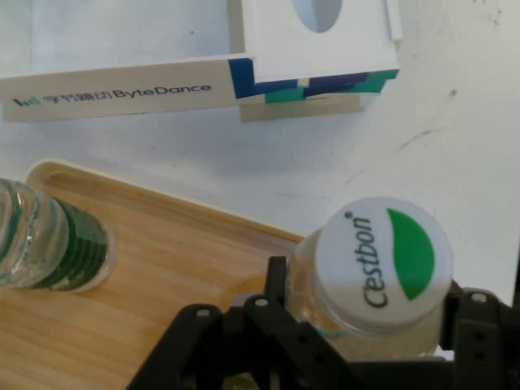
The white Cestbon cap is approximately four centimetres in width.
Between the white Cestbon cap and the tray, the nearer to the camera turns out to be the white Cestbon cap.
